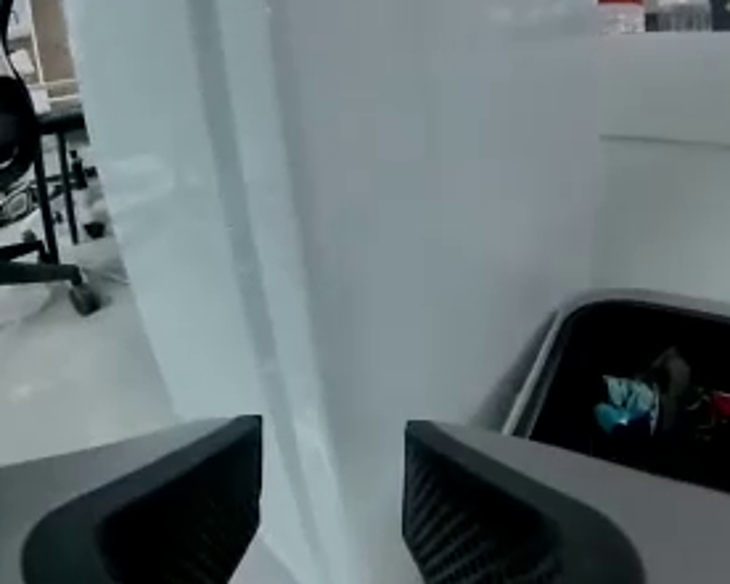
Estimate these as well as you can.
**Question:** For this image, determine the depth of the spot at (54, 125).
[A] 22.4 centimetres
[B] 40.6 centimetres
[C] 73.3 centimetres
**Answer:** [C]

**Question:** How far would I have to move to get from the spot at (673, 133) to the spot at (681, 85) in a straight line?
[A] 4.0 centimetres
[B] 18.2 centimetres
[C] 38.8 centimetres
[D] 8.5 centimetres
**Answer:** [A]

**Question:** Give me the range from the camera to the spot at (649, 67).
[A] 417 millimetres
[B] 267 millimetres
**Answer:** [B]

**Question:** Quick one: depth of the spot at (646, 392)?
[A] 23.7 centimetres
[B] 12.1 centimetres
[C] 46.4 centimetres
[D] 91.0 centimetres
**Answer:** [A]

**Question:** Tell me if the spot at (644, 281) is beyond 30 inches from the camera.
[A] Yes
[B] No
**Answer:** [B]

